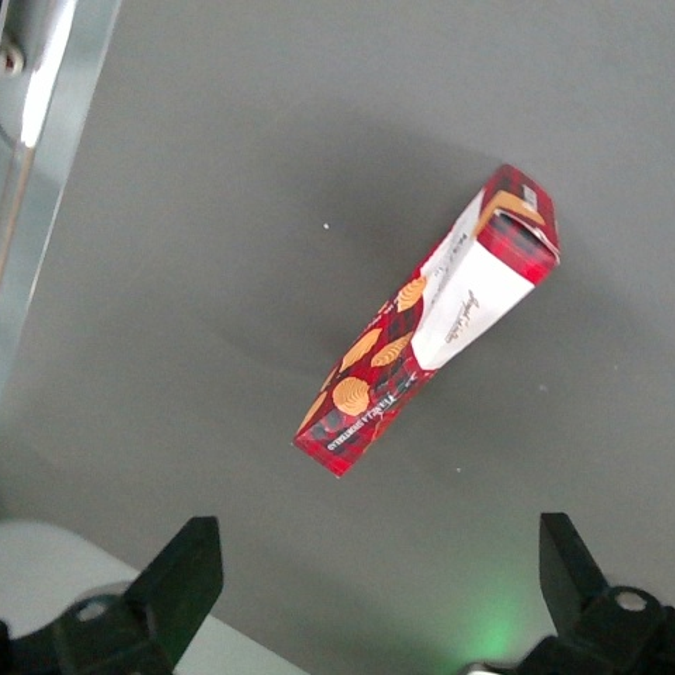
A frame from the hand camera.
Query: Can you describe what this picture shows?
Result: A long red plaid box with pictures of cookies and a white label lies on a plain grey surface, with two black gripper jaws at the bottom of the view.
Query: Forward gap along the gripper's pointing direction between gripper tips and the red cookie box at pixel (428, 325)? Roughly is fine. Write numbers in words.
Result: fourteen centimetres
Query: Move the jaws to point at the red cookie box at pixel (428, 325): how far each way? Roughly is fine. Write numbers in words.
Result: right two centimetres / up four centimetres
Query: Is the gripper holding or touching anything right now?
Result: No, its jaws are open and not touching anything.
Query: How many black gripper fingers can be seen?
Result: Two fingers.
